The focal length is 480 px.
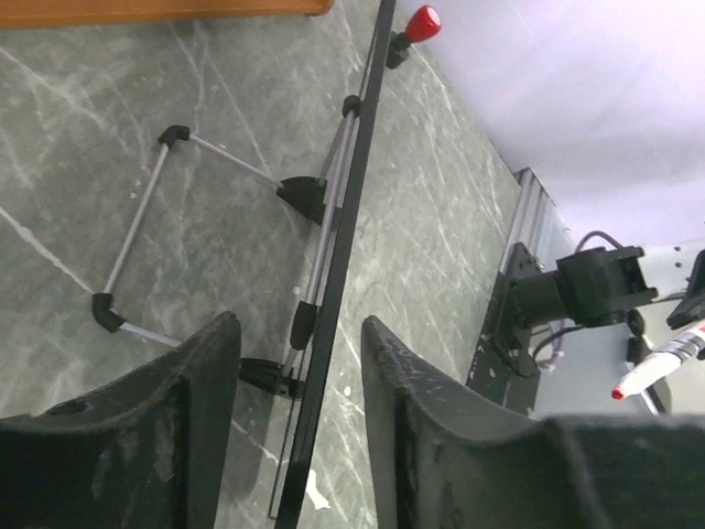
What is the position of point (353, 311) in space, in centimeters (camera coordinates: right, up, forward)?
(0.0, -4.2, 43.1)

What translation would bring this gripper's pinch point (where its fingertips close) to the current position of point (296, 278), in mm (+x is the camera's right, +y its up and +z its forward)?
(-30, 7, 246)

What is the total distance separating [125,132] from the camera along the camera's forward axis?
0.32 meters

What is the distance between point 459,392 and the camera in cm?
8.8

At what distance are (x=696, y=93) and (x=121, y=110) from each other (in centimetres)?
72.3

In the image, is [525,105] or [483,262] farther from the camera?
[525,105]

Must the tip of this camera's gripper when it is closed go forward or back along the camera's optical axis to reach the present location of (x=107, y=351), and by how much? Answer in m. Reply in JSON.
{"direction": "forward", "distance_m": 0.125}

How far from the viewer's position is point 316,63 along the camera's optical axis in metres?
0.50

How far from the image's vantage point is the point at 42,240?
0.867 feet

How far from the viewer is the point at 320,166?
456mm

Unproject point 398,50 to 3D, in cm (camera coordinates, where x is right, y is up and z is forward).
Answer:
(5.6, 26.5, 59.3)

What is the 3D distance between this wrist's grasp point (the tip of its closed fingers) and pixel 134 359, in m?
0.18

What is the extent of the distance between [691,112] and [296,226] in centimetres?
61.0

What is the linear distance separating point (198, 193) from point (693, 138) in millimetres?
707

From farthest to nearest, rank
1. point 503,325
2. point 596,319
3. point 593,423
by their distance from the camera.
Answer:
point 503,325
point 596,319
point 593,423

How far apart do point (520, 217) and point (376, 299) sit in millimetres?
386

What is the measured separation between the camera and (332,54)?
1.720 ft

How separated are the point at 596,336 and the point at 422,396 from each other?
0.85m

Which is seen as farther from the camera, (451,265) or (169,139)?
(451,265)

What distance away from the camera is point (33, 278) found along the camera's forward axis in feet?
0.84

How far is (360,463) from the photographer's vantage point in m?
0.39

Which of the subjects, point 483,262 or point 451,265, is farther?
point 483,262

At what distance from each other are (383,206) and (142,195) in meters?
0.26

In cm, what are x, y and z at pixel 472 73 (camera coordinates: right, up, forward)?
(18.7, 30.0, 76.1)

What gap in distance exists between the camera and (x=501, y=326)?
59.2cm

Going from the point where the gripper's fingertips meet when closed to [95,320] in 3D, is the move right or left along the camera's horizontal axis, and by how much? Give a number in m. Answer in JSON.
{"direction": "left", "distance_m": 0.137}

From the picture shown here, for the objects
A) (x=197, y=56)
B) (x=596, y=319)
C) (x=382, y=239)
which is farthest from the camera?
(x=596, y=319)
